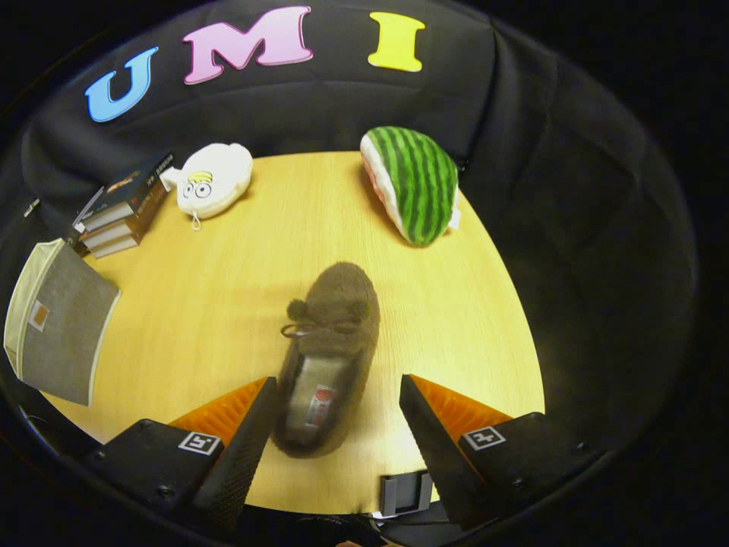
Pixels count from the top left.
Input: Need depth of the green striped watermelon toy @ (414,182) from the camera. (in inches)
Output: 13.5 in, roughly.
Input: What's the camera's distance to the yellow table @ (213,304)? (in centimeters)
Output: It's roughly 30.1 cm from the lens.
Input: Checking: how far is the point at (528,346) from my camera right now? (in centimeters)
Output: Roughly 28.4 cm.
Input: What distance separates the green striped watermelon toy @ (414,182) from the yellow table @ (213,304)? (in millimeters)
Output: Close to 354 mm.
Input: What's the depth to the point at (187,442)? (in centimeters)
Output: It's 5.0 cm away.
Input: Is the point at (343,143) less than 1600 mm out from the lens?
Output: Yes.
